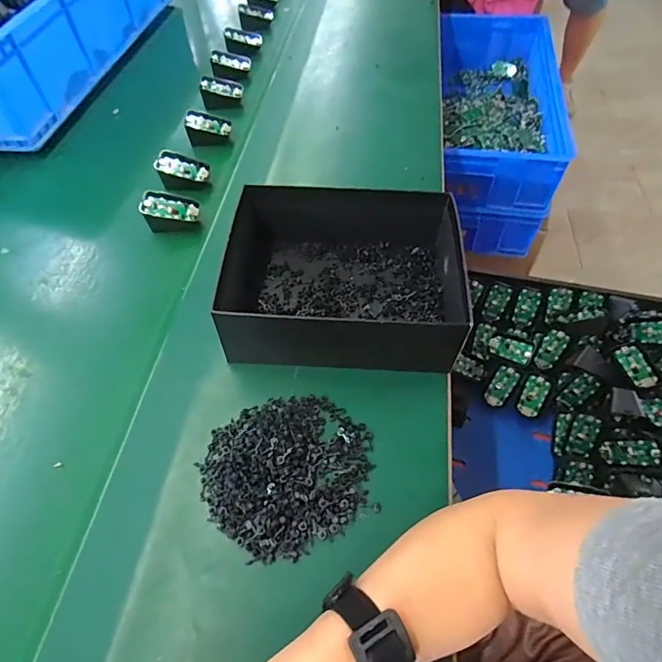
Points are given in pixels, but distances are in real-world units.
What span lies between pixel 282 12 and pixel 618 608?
3.564ft

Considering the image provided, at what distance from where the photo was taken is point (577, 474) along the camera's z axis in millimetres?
576

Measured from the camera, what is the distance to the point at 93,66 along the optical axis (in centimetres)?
75.1

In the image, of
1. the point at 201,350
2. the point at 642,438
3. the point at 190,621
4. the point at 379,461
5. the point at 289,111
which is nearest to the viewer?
the point at 190,621

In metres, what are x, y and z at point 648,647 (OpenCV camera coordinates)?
(0.132, 0.132, 0.187)

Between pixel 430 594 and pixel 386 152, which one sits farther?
pixel 386 152

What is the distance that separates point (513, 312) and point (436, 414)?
0.357 m

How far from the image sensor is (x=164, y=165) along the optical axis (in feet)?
1.954

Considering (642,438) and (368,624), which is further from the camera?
(642,438)

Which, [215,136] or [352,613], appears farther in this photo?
[215,136]

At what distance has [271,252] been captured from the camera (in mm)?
545

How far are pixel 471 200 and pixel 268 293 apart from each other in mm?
635

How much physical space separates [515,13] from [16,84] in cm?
123.7

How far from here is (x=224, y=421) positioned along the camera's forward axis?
425mm

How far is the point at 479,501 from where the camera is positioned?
12.85 inches

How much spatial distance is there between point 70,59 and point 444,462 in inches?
31.51

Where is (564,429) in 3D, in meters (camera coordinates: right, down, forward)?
(0.331, 0.139, 0.634)

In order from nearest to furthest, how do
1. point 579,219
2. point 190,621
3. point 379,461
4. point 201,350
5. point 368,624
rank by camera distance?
point 368,624 → point 190,621 → point 379,461 → point 201,350 → point 579,219

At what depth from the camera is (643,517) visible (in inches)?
8.66

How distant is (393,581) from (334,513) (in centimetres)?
9.0

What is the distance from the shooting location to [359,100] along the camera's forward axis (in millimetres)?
741

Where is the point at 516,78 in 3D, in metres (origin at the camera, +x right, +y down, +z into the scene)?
(0.479, -0.651, 1.157)

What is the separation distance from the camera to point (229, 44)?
2.685 ft
